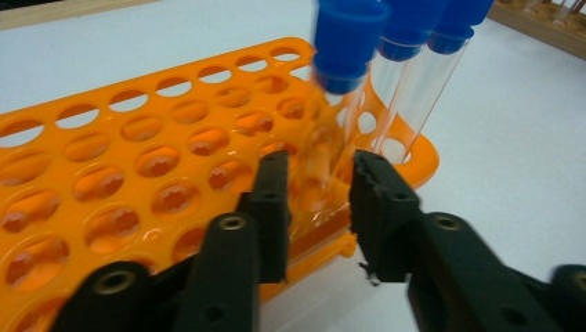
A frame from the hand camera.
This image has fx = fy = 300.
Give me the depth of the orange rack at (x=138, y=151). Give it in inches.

About 5.0 in

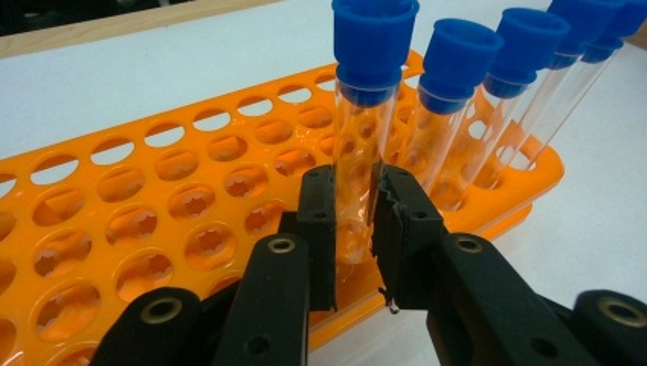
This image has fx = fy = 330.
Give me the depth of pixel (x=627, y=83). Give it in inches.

About 11.0 in

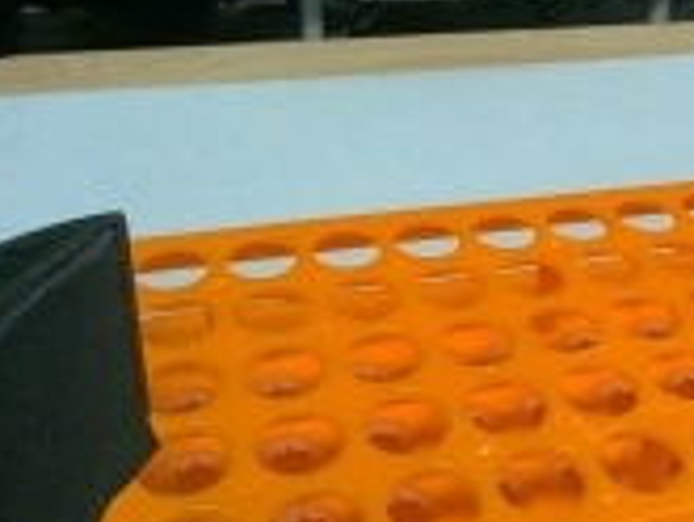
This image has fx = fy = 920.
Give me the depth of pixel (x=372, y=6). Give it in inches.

About 87.3 in

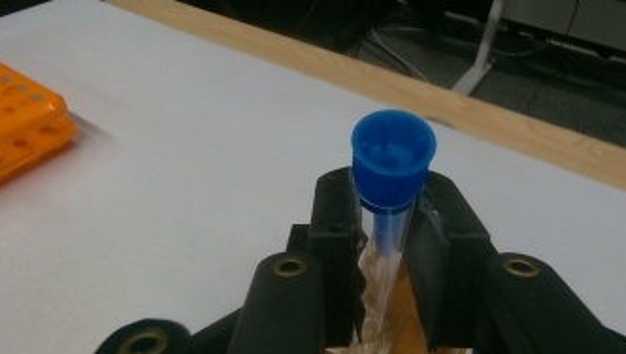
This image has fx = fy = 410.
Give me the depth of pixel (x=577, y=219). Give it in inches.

About 11.9 in

